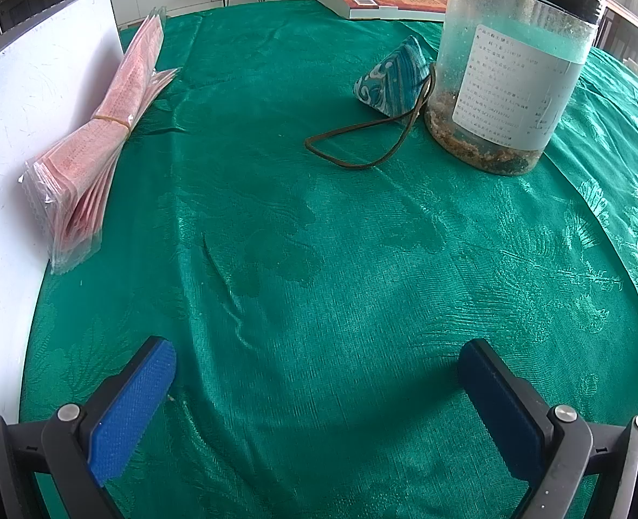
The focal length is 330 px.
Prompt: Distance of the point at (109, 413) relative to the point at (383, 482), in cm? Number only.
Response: 8.2

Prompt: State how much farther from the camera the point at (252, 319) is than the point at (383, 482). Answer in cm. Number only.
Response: 3.0

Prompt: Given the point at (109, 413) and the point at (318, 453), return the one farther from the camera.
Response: point at (318, 453)

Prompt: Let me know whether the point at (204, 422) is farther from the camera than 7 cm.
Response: yes

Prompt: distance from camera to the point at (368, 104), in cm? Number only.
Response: 18.6

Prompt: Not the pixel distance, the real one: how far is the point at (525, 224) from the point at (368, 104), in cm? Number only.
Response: 11.5

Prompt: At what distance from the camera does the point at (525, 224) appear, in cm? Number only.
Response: 14.6

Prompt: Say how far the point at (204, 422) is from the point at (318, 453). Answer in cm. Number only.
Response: 3.8

